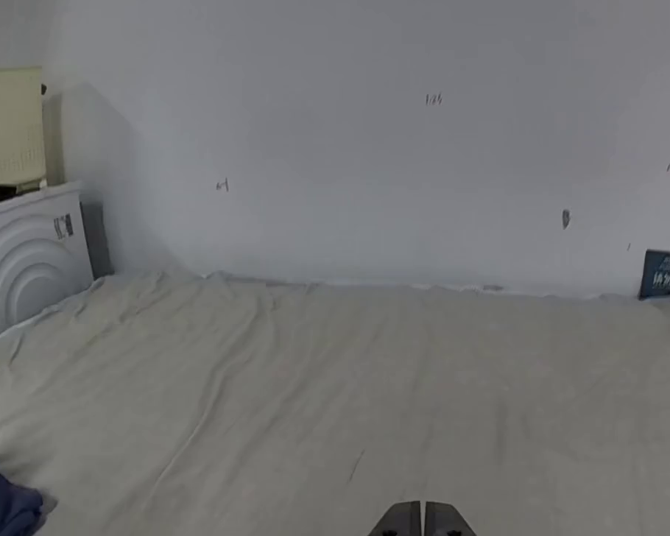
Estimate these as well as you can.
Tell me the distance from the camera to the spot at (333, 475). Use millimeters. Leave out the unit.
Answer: 412
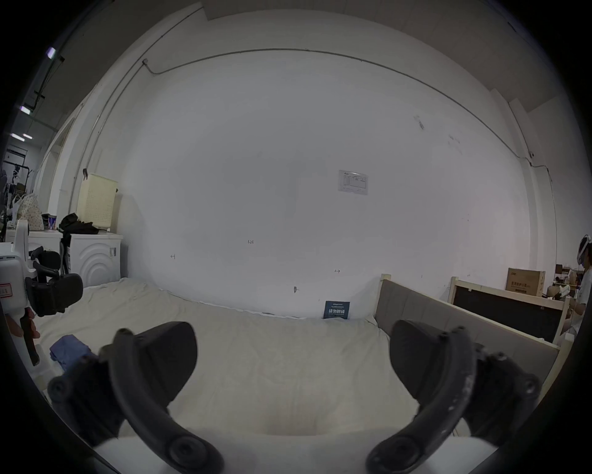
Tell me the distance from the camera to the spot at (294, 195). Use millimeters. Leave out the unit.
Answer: 1179
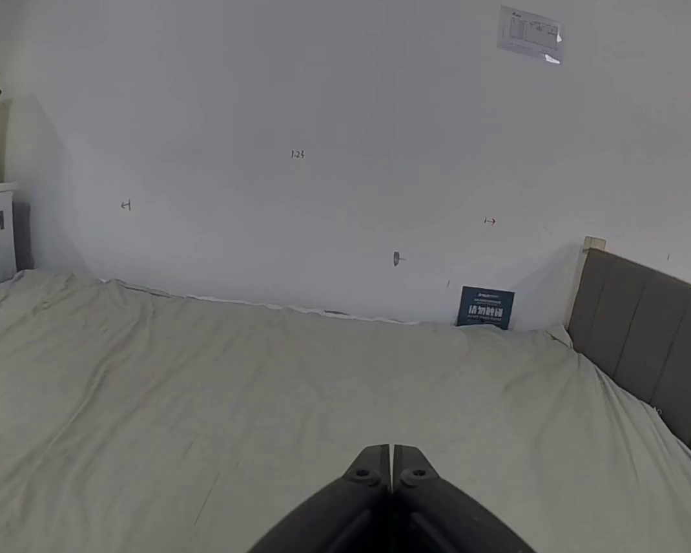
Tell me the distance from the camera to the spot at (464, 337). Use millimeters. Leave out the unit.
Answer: 993
